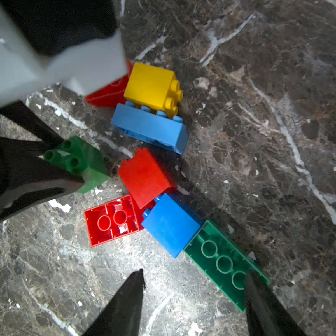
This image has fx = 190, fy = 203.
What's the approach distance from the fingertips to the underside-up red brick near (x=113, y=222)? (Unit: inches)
Around 2.8 inches.
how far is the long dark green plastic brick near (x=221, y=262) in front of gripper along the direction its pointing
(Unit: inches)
Around 1.8 inches.
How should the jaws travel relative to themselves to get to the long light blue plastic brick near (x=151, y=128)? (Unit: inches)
Left by 1.4 inches, then up by 1.9 inches, then forward by 3.8 inches.
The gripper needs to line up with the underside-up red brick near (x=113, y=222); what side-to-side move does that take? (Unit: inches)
Left by 2.8 inches.
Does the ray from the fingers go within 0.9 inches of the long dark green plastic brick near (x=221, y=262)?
No.
